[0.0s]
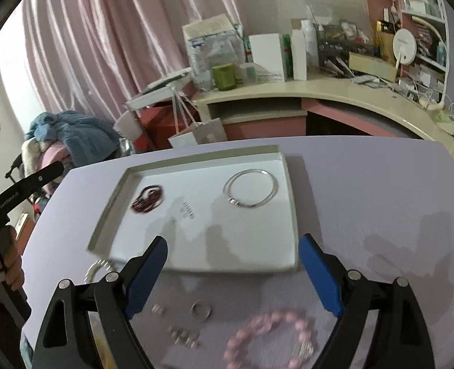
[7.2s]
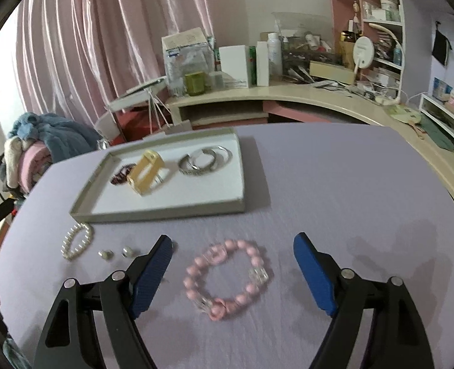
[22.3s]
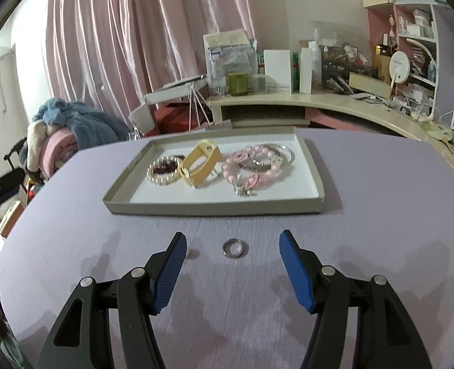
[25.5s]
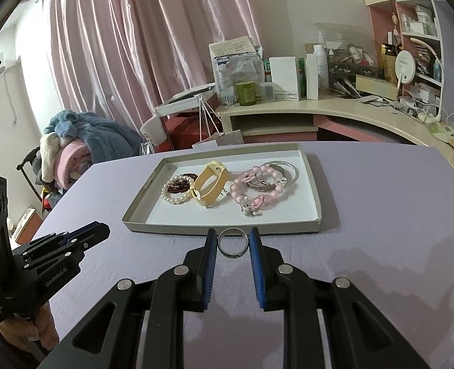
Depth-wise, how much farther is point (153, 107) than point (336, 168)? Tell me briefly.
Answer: Around 29.0 inches deeper.
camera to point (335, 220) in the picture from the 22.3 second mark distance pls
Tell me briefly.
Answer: The depth is 7.4 inches.
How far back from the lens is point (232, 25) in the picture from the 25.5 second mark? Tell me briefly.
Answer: Estimated at 30.0 inches.
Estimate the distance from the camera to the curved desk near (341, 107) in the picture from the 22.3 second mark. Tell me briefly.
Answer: 21.0 inches from the camera.
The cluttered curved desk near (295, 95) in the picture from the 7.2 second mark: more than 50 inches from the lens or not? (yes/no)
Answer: no
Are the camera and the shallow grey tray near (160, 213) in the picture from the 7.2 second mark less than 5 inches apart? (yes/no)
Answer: no
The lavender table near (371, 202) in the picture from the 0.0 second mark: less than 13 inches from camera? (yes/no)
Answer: yes
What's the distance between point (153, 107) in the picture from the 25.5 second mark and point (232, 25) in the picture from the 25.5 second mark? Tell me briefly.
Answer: approx 26.9 inches
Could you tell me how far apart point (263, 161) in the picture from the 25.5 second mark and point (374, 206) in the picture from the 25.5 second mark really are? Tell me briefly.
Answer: About 8.5 inches apart.
